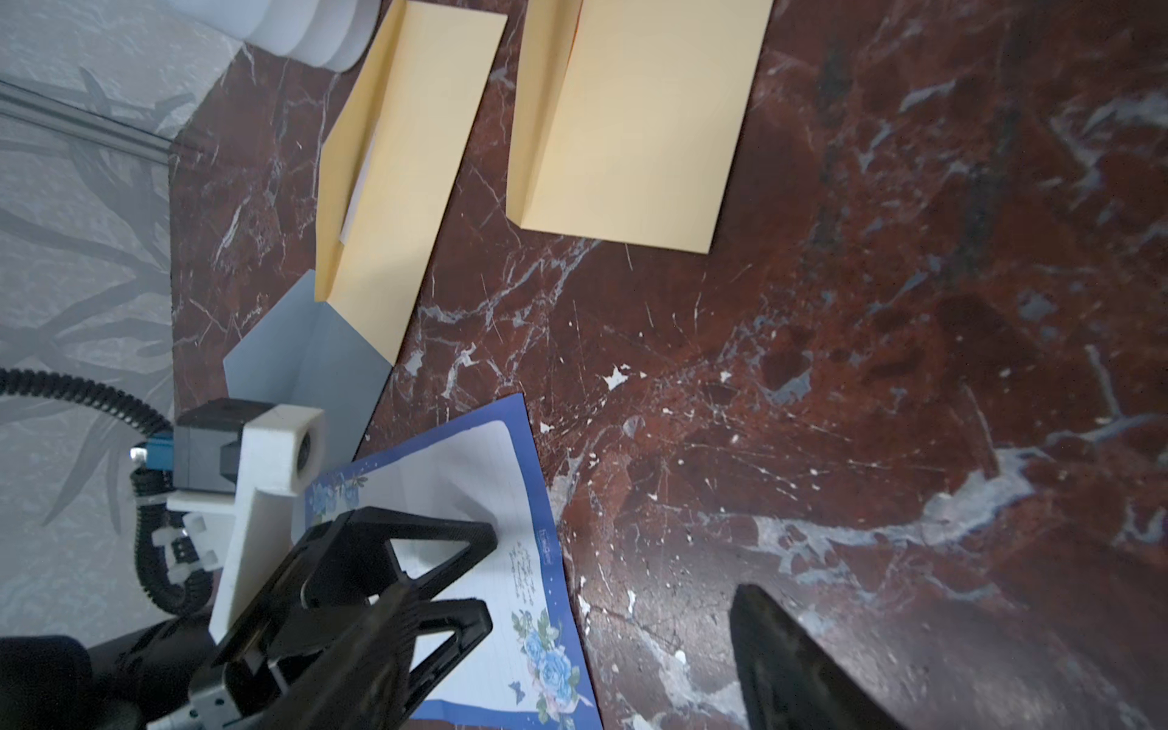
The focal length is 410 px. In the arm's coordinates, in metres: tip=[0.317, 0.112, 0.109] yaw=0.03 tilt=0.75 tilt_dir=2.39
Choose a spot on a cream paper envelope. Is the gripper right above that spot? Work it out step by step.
Cream paper envelope: pixel (420, 84)
Where the gripper would land: (703, 500)
Error right in the image ≈ -0.190 m
Error up in the image ≈ 0.241 m
Image right, in the arm's axes = (cos(yaw), sin(yaw)) = (cos(0.03), sin(0.03)) = (1.000, 0.030)
Image up, in the arm's axes = (-sin(yaw), cos(yaw)) = (-0.030, 1.000)
Move = error right × image right + error up × image up = -0.190 × (1.000, 0.030) + 0.241 × (-0.030, 1.000) = (-0.197, 0.235) m
New position = tip + move = (0.317, 0.112) + (-0.197, 0.235) = (0.120, 0.347) m
Length of the move = √((-0.197)² + 0.235²) = 0.307 m
Lined up (within 0.02 m)? 0.307 ≥ 0.02, so no
